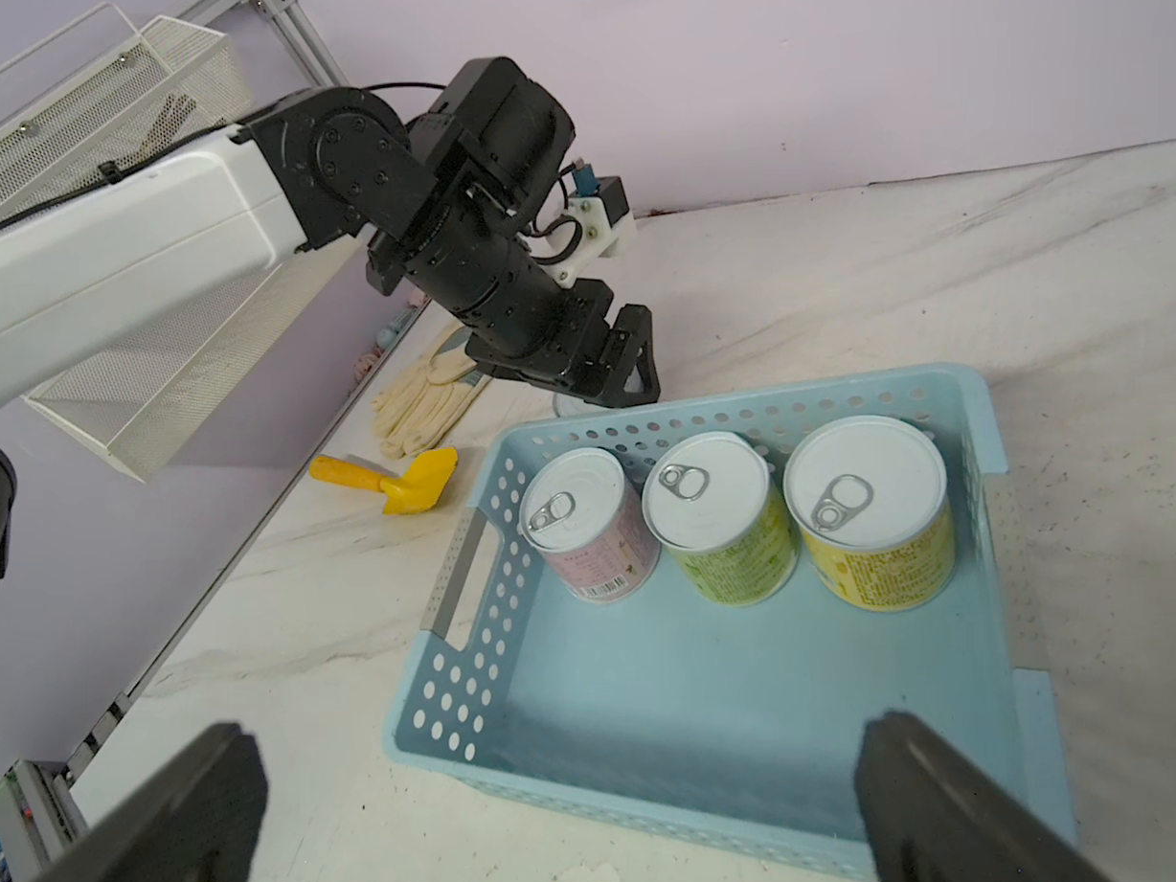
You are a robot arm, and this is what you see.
Prompt: For my depth test, please say which of the pale round lid at pixel (867, 471) and the pink can at pixel (586, 531) is the farther object.
Response: The pink can.

Prompt: Estimate the pink can at pixel (586, 531)'s real width, not how big it looks in the image. Round it.
Response: 0.07 m.

Prompt: how long is the pink can at pixel (586, 531) actually, not in the image
Round it.
Response: 0.09 m.

Prompt: Determine the physical width of the green can at pixel (713, 510). Round it.
Response: 0.07 m.

Prompt: Quick check: width of the basket at pixel (669, 714)? Round it.
Response: 0.30 m.

